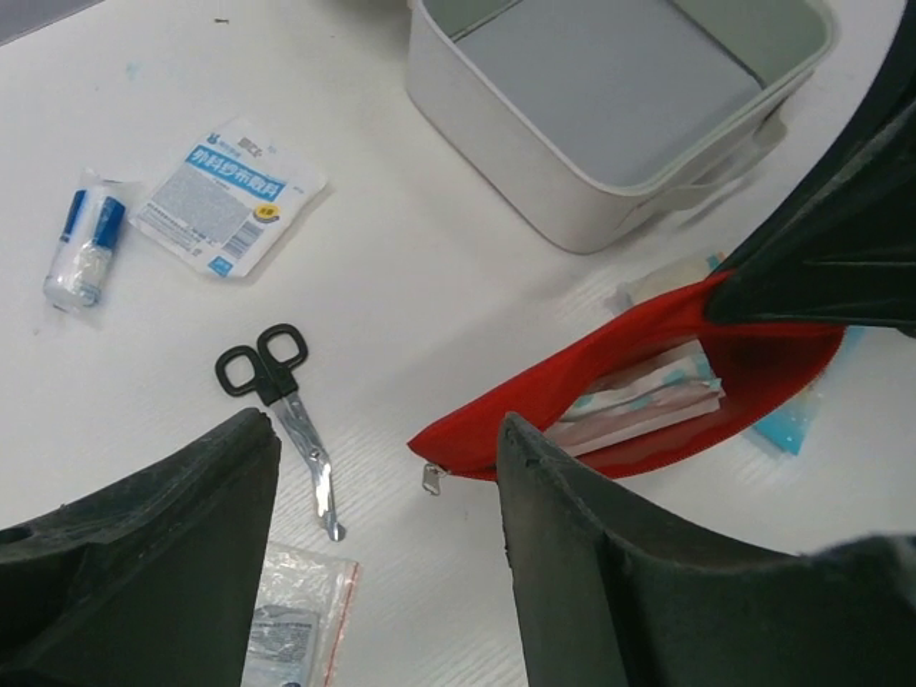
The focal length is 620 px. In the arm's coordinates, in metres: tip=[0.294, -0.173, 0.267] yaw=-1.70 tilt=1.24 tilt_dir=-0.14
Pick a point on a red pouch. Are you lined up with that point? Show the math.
Red pouch: pixel (767, 358)
Spot straight below the gripper: (378, 516)
Offset right in the image ≈ 0.165 m
Offset up in the image ≈ 0.054 m
Image right, in the arm's axes = (cos(yaw), sin(yaw)) = (cos(-1.70), sin(-1.70)) = (-0.129, -0.992)
Image up, in the arm's axes = (-sin(yaw), cos(yaw)) = (0.992, -0.129)
Move = offset right * image right + offset up * image up = 0.165 * (-0.129, -0.992) + 0.054 * (0.992, -0.129) = (0.032, -0.171) m
New position = tip + move = (0.294, -0.173) + (0.032, -0.171) = (0.326, -0.344) m
Distance to move = sqrt(0.032^2 + (-0.171)^2) = 0.174 m
Lined up (within 0.02 m)? 0.174 >= 0.02, so no
